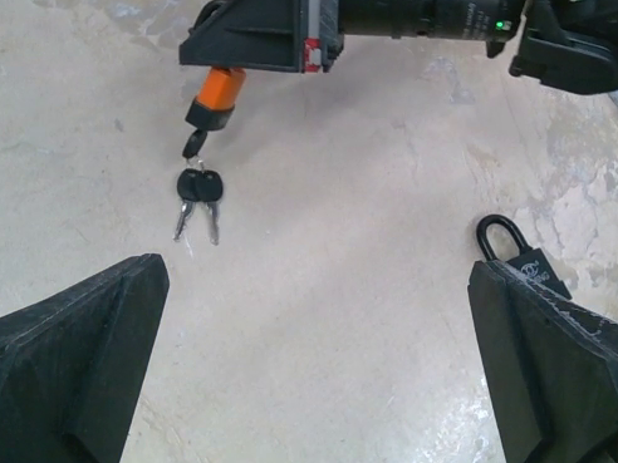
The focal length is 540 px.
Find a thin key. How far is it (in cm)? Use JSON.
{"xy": [190, 176], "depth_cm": 39.9}
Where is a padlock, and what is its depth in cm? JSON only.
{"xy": [534, 255], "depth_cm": 43.7}
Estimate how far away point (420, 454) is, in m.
0.37
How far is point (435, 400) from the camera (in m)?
0.39
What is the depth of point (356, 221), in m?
0.43
